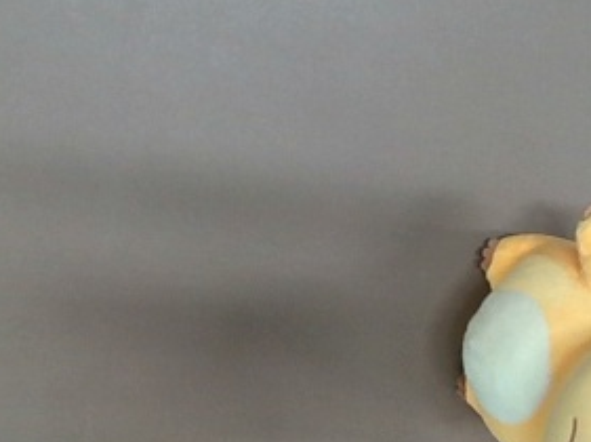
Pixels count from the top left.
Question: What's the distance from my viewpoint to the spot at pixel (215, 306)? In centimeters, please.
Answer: 59

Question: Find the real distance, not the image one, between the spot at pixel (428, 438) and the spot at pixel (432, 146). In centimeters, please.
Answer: 22

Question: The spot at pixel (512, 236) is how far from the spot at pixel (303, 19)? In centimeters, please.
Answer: 20

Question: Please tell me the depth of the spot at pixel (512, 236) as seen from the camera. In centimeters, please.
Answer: 57

